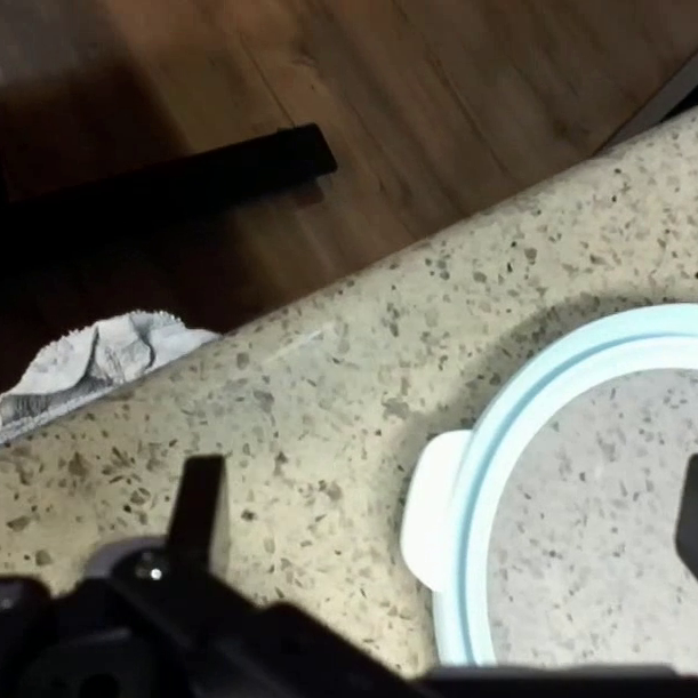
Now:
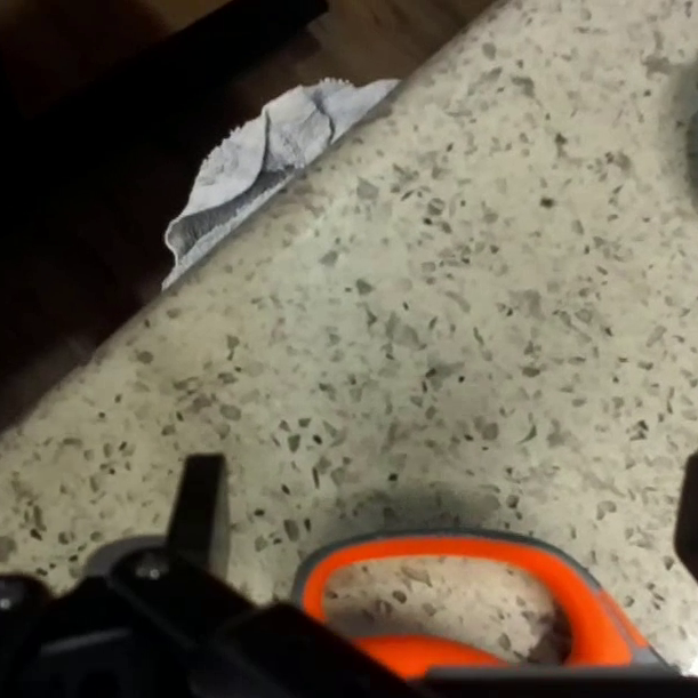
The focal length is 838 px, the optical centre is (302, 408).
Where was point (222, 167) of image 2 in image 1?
[55, 359]
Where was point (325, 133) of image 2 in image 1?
[144, 360]
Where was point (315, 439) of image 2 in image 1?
out of view
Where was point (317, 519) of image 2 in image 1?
out of view
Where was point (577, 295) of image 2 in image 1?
hidden
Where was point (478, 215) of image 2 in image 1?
hidden
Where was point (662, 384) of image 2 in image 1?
out of view
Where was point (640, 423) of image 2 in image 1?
out of view
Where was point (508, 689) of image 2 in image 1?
on the gripper
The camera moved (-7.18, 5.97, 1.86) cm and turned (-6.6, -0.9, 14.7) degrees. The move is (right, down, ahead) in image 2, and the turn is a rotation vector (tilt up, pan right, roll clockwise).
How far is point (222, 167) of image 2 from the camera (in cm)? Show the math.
Same point in image 1: (55, 359)
Lens distortion: small
Corrected for the turn = (55, 359) rotated by (6.6, 0.9, -14.7) degrees = (50, 326)
Shift in x = 50 - 222 = -172 px
Pixels from centre = 50 - 302 = -252 px
Depth = (focal length * move right - pixels from centre * move ahead) / shift = (838 * (-7.18) - (-252) * 1.86) / (-172) = (-6016.84 - (-468.72)) / (-172) = -5548.12 / (-172) = 32.3 cm
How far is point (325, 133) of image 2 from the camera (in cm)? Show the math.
Same point in image 1: (144, 360)
Lens distortion: small
Corrected for the turn = (144, 360) rotated by (6.6, 0.9, -14.7) degrees = (136, 304)
Shift in x = 136 - 325 = -189 px
Pixels from centre = 136 - 302 = -166 px
Depth = (focal length * move right - pixels from centre * move ahead) / shift = (838 * (-7.18) - (-166) * 1.86) / (-189) = (-6016.84 - (-308.76)) / (-189) = -5708.08 / (-189) = 30.2 cm
